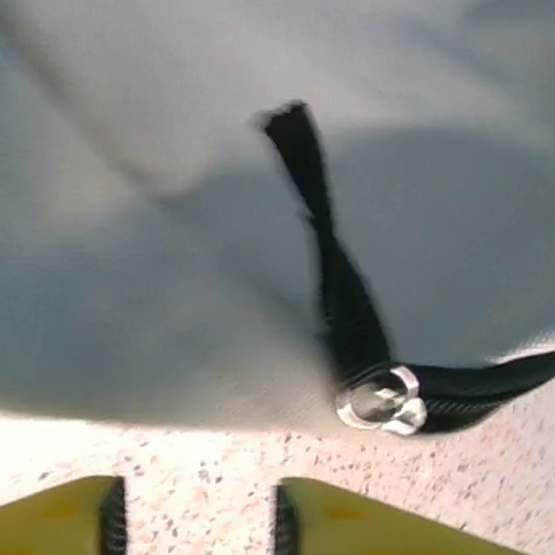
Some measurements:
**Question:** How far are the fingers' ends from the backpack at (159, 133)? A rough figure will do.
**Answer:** The backpack at (159, 133) is 9 cm away.

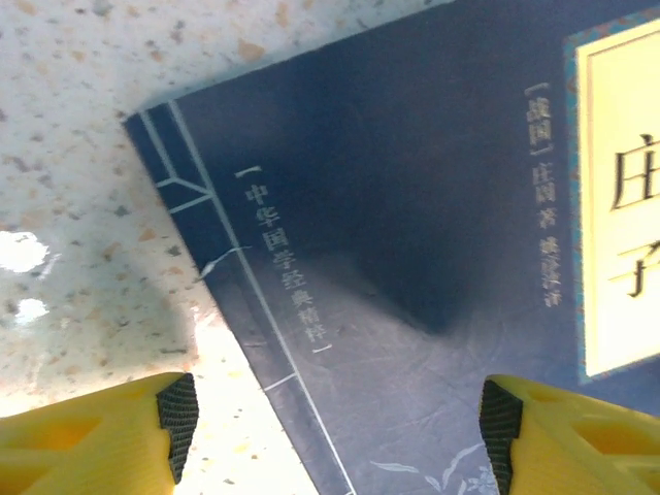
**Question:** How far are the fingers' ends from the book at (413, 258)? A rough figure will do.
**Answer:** The book at (413, 258) is 4 cm away.

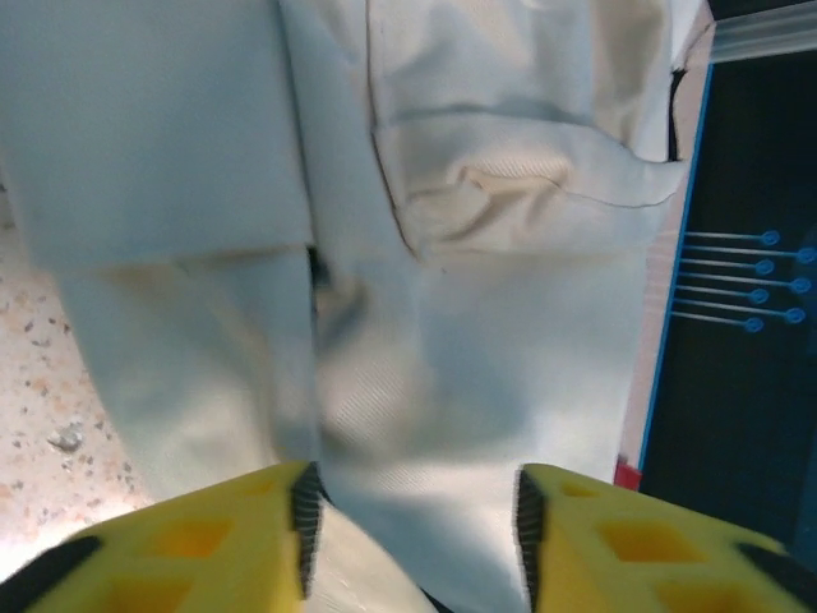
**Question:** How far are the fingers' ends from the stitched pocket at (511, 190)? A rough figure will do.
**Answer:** The stitched pocket at (511, 190) is 9 cm away.

